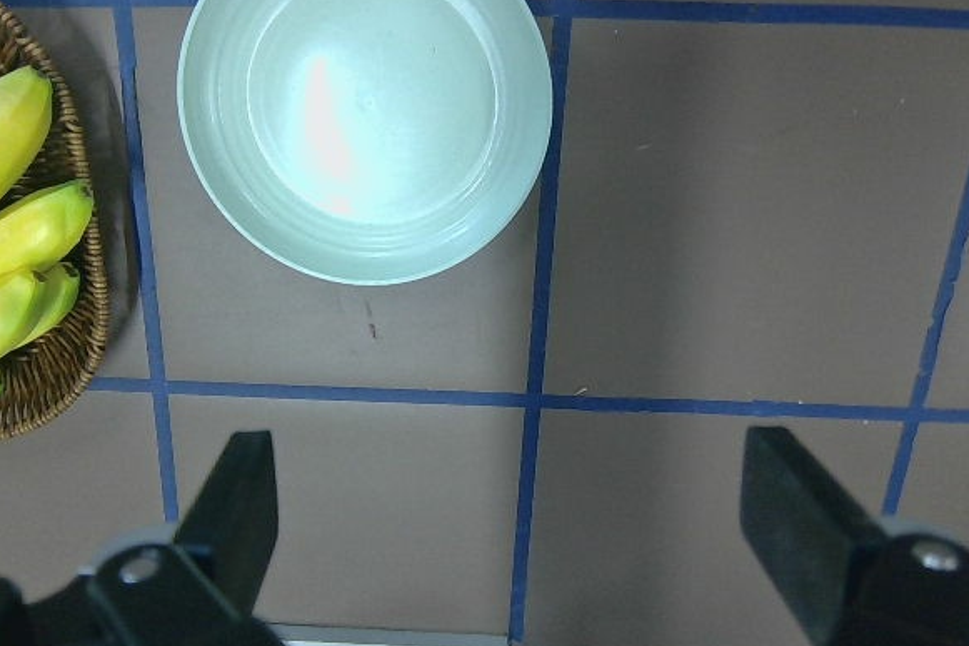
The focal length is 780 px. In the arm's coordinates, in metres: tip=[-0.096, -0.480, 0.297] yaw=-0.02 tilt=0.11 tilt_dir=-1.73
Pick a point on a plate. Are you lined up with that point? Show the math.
Plate: at (362, 89)
Where the gripper would land: (490, 167)
Offset right in the picture ~ -0.069 m
Offset up in the picture ~ 0.044 m
Picture right, in the arm's axes = (cos(yaw), sin(yaw)) = (cos(-0.02), sin(-0.02)) = (1.000, -0.020)
Picture up, in the arm's axes = (-sin(yaw), cos(yaw)) = (0.020, 1.000)
Move = offset right * picture right + offset up * picture up = -0.069 * (1.000, -0.020) + 0.044 * (0.020, 1.000) = (-0.068, 0.045) m
Goal = tip + move = (-0.096, -0.480) + (-0.068, 0.045) = (-0.164, -0.435) m
Length of the move = sqrt((-0.068)**2 + 0.045**2) = 0.082 m
Lined up (within 0.02 m)? 0.082 >= 0.02, so no
